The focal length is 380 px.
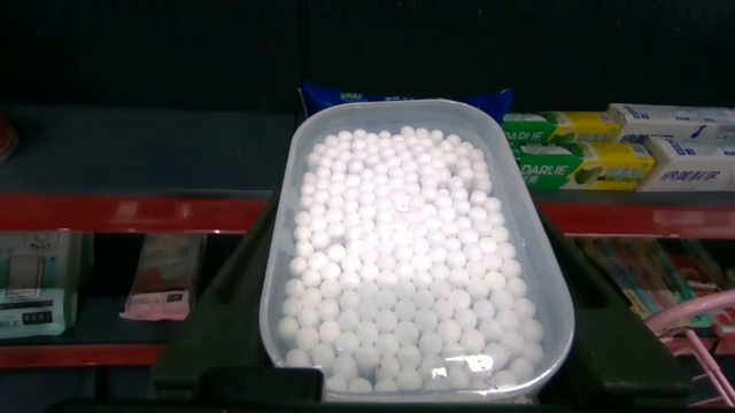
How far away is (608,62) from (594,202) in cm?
33.7

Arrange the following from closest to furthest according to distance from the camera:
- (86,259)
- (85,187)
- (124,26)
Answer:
(85,187)
(124,26)
(86,259)

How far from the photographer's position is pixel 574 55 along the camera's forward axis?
23.62 inches

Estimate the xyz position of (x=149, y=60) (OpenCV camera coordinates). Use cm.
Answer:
(-30.6, -20.9, 53.6)

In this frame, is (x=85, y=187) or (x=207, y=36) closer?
(x=85, y=187)

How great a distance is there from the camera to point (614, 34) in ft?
1.932

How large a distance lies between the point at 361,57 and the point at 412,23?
9.1 cm

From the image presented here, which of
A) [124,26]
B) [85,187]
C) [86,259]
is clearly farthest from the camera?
[86,259]

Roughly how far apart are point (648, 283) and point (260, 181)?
87.5 cm

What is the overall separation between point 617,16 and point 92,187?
0.741 m

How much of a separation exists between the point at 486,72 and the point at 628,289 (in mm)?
587

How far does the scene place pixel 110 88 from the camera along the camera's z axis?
0.489m

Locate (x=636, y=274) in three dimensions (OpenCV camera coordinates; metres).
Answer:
(0.612, 0.154, 0.836)

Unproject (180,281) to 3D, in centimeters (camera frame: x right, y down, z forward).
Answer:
(-35.9, 14.8, 73.6)

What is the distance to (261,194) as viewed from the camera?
0.387 metres

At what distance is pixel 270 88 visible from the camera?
1.681 feet

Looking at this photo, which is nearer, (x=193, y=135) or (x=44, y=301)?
(x=193, y=135)

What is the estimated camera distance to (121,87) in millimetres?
492

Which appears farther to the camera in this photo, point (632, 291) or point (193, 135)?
point (632, 291)

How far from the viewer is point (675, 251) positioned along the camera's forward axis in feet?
2.948

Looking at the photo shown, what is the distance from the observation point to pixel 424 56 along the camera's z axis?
1.912 ft

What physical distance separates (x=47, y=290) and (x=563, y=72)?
972mm

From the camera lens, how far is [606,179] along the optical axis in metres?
0.412
